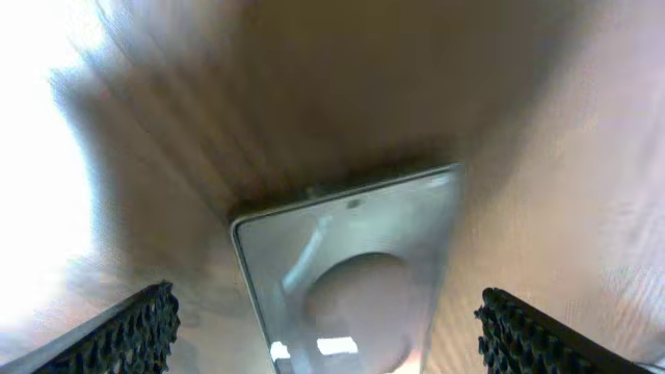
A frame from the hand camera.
How far should you strafe to line up with the phone near <343, 291>? Use a full sentence.
=> Centering the tool tip on the phone near <343, 291> calls for a sideways translation of 0.4 cm to the right.
Report the depth value at the phone near <343, 291>. Use a full sentence.
=> The distance between the lens and the phone near <343, 291> is 13.6 cm.
